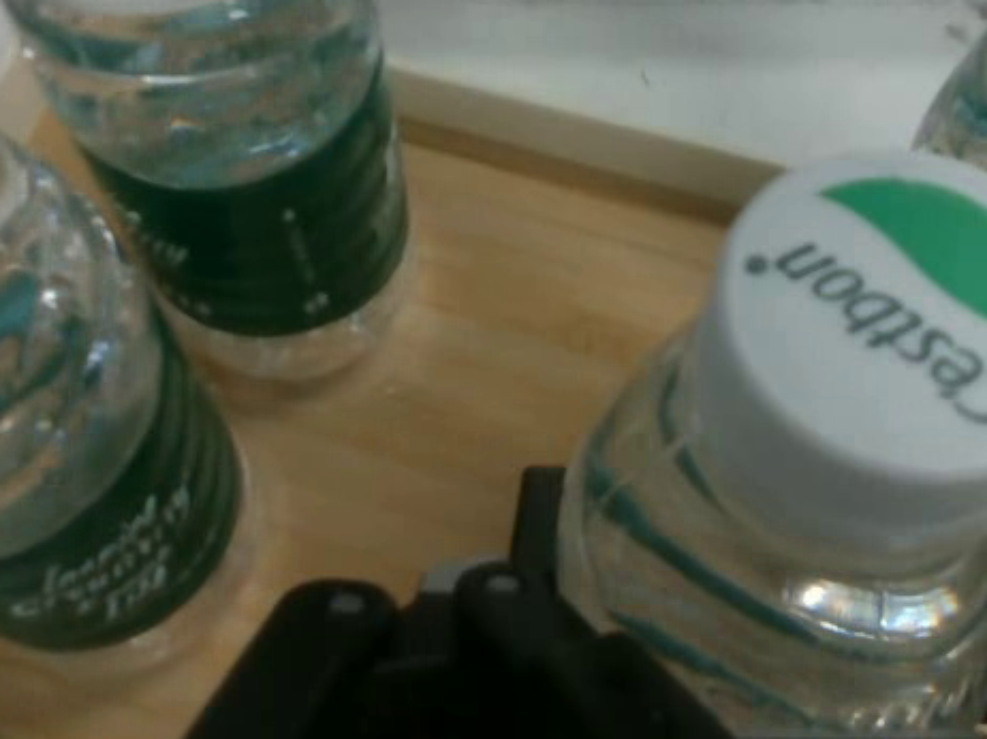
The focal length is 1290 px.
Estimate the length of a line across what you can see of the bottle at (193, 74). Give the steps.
True size ≈ 5.4 cm
Edges: (49, 99), (378, 44)
Size in the image = sqrt((378 - 49)^2 + (99 - 44)^2) = 334 px
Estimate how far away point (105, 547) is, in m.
0.209
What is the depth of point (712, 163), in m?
0.325
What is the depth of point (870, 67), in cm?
34.6
